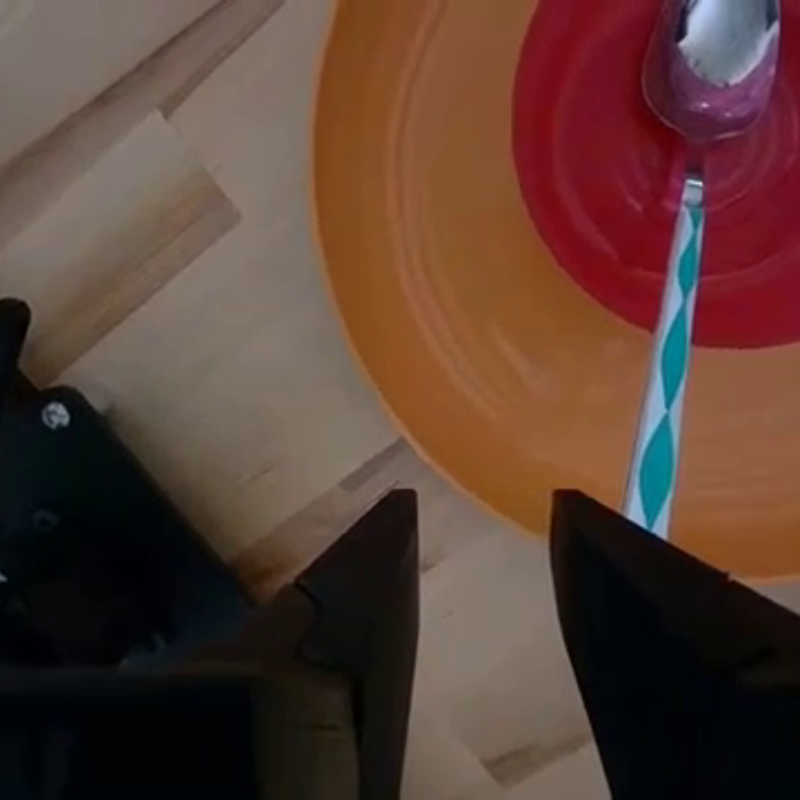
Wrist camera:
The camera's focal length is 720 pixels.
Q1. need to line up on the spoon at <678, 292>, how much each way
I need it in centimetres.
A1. 5.7 cm to the right and 1.9 cm up.

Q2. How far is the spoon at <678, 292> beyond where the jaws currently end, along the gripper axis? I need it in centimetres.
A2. 9.2 cm.

